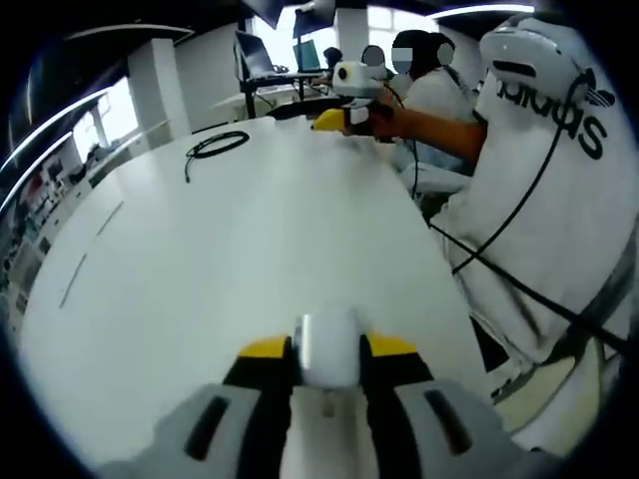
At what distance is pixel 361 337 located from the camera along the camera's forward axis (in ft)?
0.335

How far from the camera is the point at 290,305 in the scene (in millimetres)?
153

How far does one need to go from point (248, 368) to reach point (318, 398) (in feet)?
0.203

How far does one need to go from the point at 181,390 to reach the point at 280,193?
0.243 meters

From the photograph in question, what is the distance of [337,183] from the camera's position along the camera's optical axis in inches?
10.67

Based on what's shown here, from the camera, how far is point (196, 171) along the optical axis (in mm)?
357

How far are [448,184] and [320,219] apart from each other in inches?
15.66

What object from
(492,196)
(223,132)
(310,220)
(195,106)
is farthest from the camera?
(195,106)

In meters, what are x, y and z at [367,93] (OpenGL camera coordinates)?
(0.075, 0.245, -0.288)

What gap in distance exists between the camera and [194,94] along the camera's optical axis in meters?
3.291

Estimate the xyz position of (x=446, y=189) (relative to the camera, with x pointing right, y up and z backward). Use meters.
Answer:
(0.303, 0.121, -0.442)

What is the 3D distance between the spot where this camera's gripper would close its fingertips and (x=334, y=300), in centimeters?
3.1

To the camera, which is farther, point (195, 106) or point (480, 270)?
point (195, 106)

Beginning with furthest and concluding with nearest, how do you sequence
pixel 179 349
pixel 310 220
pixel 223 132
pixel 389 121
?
pixel 223 132 > pixel 389 121 > pixel 310 220 > pixel 179 349

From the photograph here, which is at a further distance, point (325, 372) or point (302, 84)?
point (302, 84)

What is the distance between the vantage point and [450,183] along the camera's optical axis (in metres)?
0.442

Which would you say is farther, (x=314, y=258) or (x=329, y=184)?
(x=329, y=184)

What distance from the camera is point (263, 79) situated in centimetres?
58.5

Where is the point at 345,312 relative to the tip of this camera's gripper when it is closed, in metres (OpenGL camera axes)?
(0.015, 0.010, 0.014)

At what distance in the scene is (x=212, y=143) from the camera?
487 mm

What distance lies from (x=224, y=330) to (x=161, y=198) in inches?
12.24

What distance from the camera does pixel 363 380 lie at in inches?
3.15

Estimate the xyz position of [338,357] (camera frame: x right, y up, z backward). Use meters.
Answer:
(0.007, -0.056, -0.087)

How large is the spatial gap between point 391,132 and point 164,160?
0.636 meters

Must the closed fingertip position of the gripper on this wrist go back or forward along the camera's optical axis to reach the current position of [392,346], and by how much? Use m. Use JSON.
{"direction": "back", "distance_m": 0.037}

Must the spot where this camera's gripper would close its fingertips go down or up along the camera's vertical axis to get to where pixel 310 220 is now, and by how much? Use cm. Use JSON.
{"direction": "up", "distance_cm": 7.0}

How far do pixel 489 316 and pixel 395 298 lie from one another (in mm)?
218
